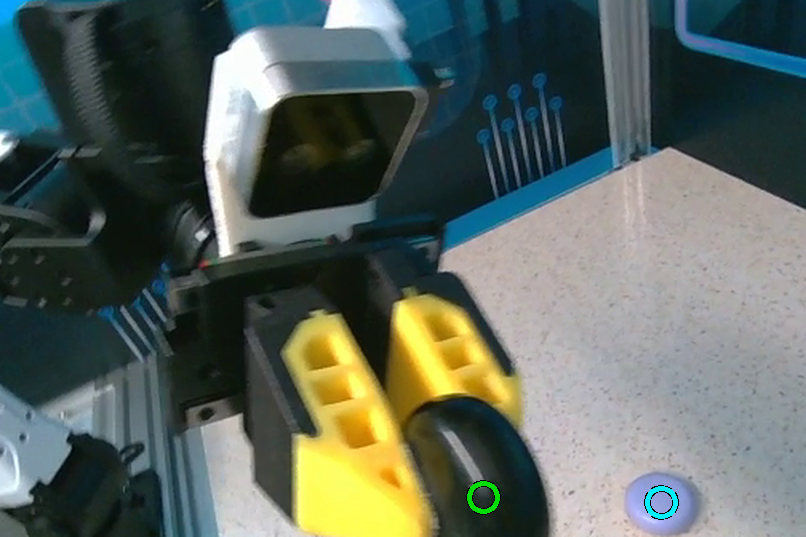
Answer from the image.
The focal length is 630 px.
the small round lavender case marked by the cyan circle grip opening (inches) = 2.1
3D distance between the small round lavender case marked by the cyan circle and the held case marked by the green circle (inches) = 15.2
